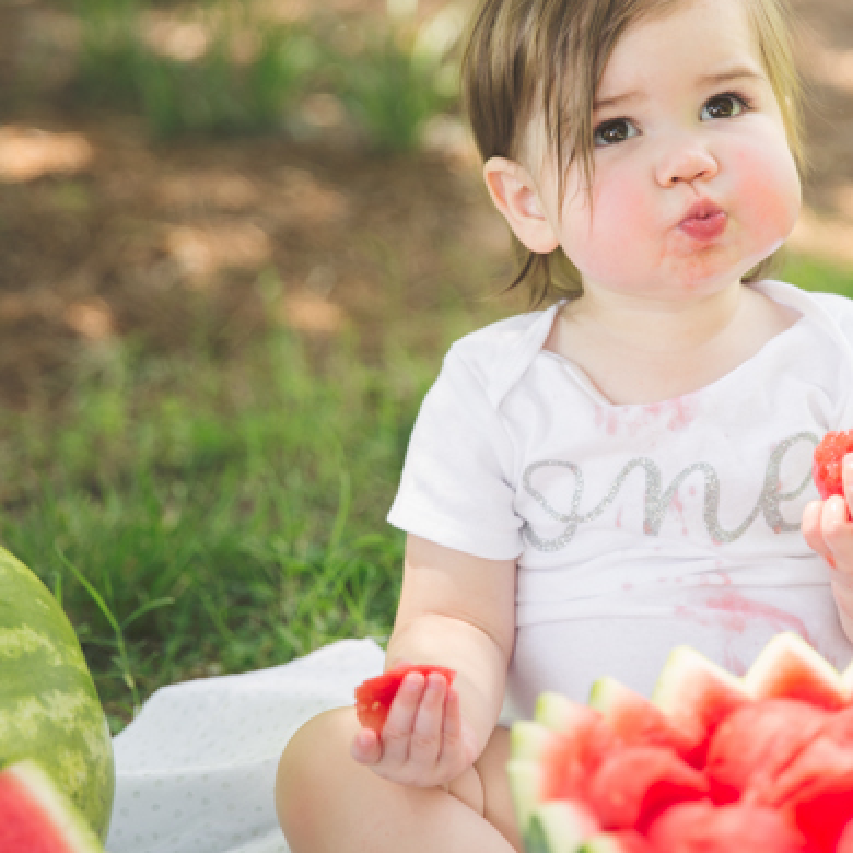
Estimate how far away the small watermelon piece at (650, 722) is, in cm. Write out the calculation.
Edge pixels: (590, 698), (701, 761)
Physical size: about 4.8 cm
Size in the image = sqrt((701 - 590)^2 + (761 - 698)^2) = 128 px
Focal length: about 4090 px
Depth = focal length * physical size / size in the image = 4090 * 4.8 / 128 = 153.4 cm
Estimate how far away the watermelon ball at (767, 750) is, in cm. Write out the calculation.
Edge pixels: (713, 799), (815, 706)
Physical size: about 5.1 cm
Size in the image = sqrt((815 - 713)^2 + (799 - 706)^2) = 138 px
Depth = focal length * physical size / size in the image = 4090 * 5.1 / 138 = 151.2 cm
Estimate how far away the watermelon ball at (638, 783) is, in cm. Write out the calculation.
Edge pixels: (585, 790), (706, 790)
Physical size: about 4.4 cm
Size in the image = 706 - 585 = 121 px
Depth = focal length * physical size / size in the image = 4090 * 4.4 / 121 = 148.7 cm
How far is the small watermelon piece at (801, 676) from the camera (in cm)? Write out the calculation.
Edge pixels: (744, 676), (841, 676)
Physical size: about 3.7 cm
Size in the image = 841 - 744 = 97 px
Depth = focal length * physical size / size in the image = 4090 * 3.7 / 97 = 156.0 cm
